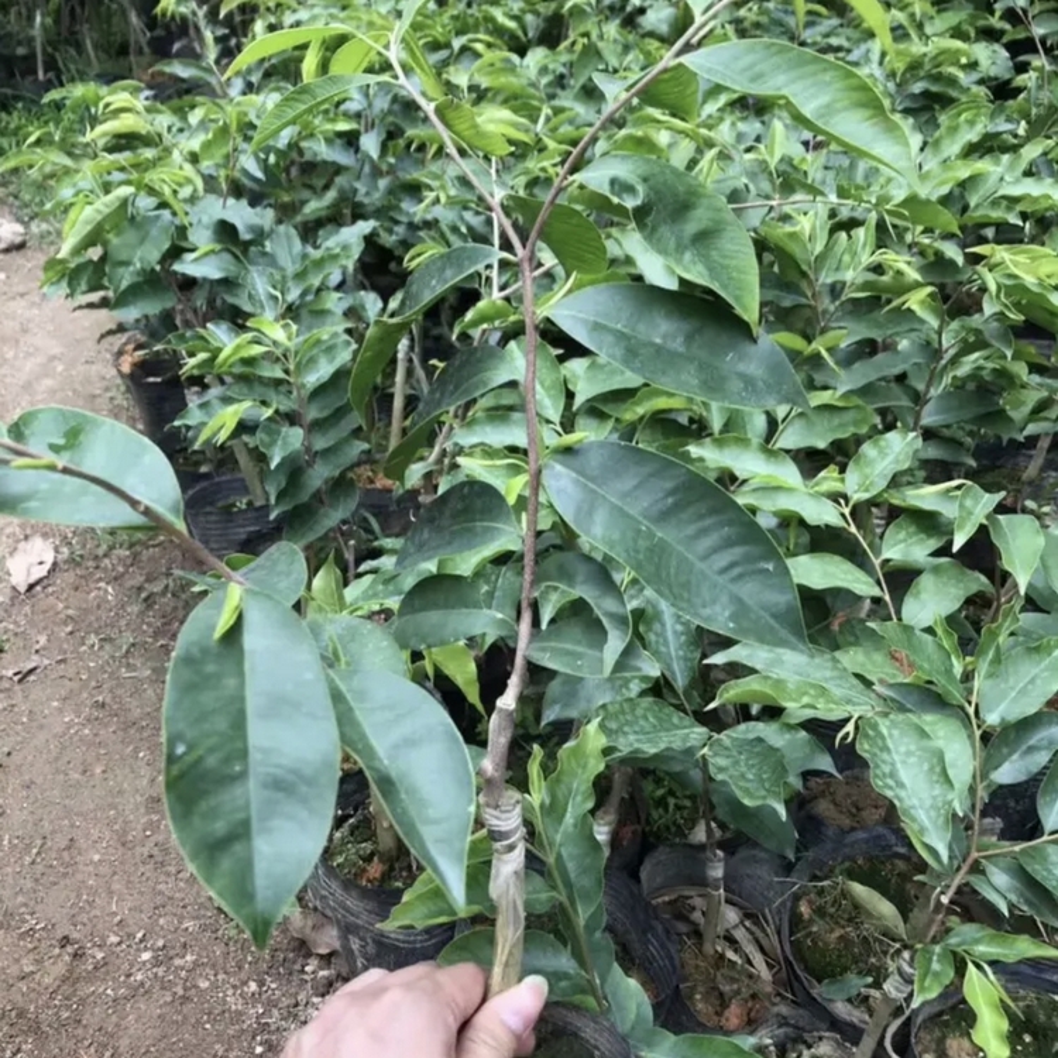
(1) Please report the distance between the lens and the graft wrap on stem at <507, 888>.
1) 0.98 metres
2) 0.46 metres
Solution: 2
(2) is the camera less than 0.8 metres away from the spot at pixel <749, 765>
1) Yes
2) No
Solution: 1
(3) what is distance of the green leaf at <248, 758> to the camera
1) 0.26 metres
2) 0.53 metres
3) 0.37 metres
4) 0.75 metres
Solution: 3
